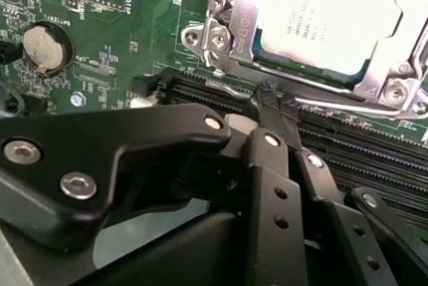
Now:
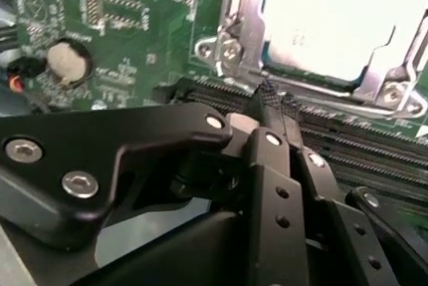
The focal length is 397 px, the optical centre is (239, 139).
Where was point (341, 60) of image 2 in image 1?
[342, 52]
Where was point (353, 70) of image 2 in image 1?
[354, 63]
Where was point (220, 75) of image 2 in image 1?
[208, 66]
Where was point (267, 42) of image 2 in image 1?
[259, 30]
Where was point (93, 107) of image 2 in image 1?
[71, 98]
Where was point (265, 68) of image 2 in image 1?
[257, 59]
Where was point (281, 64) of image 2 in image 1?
[274, 55]
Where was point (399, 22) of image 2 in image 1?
[407, 10]
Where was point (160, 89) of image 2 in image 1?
[141, 79]
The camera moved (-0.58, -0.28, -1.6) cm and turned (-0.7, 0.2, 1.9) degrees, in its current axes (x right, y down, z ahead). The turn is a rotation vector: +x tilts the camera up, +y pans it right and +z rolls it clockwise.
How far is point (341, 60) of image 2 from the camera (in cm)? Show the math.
Match in image 1: (342, 52)
Lens distortion: small
Corrected for the turn = (342, 52) rotated by (0.7, -0.2, -1.9) degrees = (338, 44)
Shift in y = 44 - 60 = -16 px
Pixels from centre = 44 - 139 = -95 px
Depth = (focal length * move down - pixels from centre * move ahead) / shift = (397 * (-0.28) - (-95) * (-1.6)) / (-16) = (-111.16 - 152) / (-16) = -263.16 / (-16) = 16.4 cm
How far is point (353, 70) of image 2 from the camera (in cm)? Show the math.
Match in image 1: (354, 63)
Lens distortion: small
Corrected for the turn = (354, 63) rotated by (0.7, -0.2, -1.9) degrees = (350, 54)
Shift in y = 54 - 70 = -16 px
Pixels from centre = 54 - 139 = -85 px
Depth = (focal length * move down - pixels from centre * move ahead) / shift = (397 * (-0.28) - (-85) * (-1.6)) / (-16) = (-111.16 - 136) / (-16) = -247.16 / (-16) = 15.4 cm
